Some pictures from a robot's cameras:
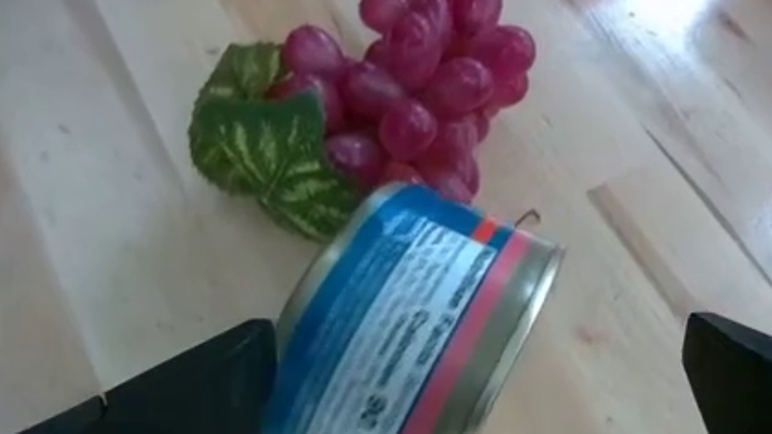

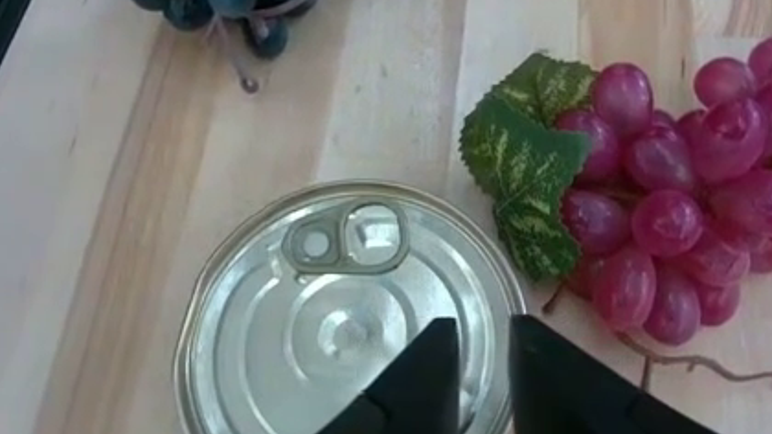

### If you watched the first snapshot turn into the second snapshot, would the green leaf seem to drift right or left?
right

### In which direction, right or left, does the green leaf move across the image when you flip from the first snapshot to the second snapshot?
right

